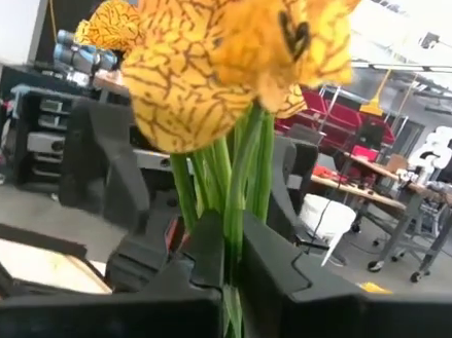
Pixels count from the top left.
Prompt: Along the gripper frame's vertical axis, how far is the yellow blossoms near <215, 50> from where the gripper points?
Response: 2.1 inches up.

